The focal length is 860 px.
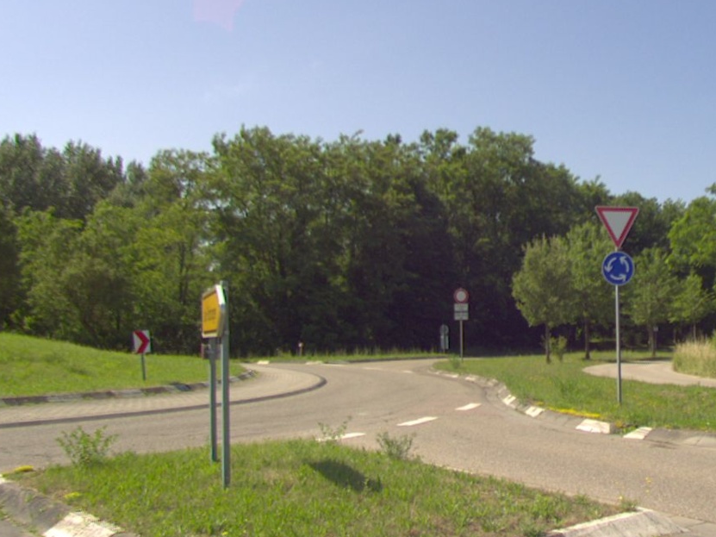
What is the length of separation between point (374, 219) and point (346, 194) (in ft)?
14.8

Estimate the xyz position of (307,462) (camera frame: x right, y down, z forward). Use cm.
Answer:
(-49, 188, 866)

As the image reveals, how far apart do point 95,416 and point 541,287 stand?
28929 mm

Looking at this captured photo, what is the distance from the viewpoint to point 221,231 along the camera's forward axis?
59047 millimetres

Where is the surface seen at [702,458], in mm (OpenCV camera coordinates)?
(4138, 2215, 9748)

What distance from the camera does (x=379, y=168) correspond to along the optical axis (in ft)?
191

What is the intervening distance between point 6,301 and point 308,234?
55.7 feet

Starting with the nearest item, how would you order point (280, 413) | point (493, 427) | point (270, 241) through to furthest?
point (493, 427)
point (280, 413)
point (270, 241)

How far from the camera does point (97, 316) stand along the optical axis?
157 ft

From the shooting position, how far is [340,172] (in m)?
54.4

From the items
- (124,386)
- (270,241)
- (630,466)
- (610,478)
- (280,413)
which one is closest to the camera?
(610,478)

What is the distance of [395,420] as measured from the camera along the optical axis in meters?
16.3

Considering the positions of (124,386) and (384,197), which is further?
(384,197)

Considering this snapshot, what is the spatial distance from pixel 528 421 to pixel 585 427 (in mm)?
2542

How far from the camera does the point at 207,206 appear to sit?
53.3 metres

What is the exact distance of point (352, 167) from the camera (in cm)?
5864

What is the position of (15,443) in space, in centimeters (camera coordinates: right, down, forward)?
(-492, 251, 1339)

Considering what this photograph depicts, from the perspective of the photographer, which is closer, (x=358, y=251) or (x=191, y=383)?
(x=191, y=383)

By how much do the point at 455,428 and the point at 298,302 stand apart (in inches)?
1555

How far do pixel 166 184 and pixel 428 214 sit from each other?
17630 mm

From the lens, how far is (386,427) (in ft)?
50.0

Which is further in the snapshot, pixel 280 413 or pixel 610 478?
pixel 280 413

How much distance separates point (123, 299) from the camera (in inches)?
1886
